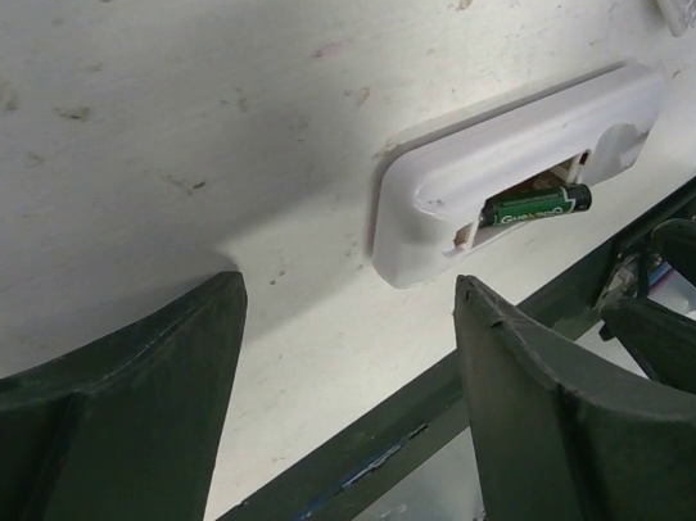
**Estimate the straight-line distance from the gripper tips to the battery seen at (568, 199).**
0.087 m

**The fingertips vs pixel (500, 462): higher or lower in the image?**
higher

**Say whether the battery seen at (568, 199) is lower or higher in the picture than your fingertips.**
higher

